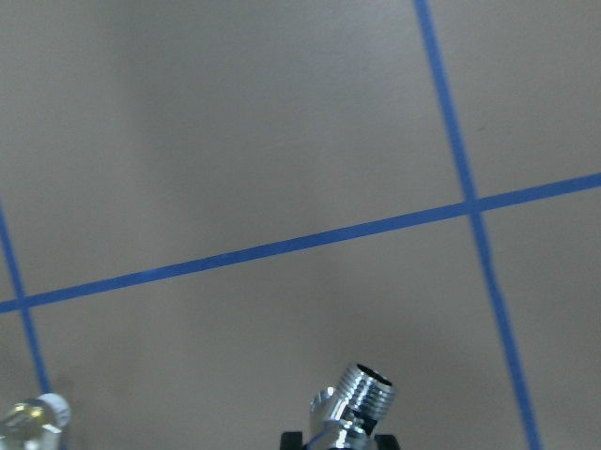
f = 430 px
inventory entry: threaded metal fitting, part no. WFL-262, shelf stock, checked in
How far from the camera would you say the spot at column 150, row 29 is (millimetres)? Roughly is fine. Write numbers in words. three hundred sixty-two millimetres
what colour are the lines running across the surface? blue
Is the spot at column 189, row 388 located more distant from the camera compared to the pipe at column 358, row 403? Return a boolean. true
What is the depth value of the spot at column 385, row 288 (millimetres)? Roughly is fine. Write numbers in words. three hundred forty-three millimetres
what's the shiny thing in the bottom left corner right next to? it's next to the end of one of the blue lines on the surface.
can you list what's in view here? a grey surface with crossing blue lines, a threaded shiny metal piece near the bottom, and another blurry shiny piece in the bottom left corner.
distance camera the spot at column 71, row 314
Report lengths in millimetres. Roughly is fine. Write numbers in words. three hundred eighty-two millimetres
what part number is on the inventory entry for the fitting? WFL-262
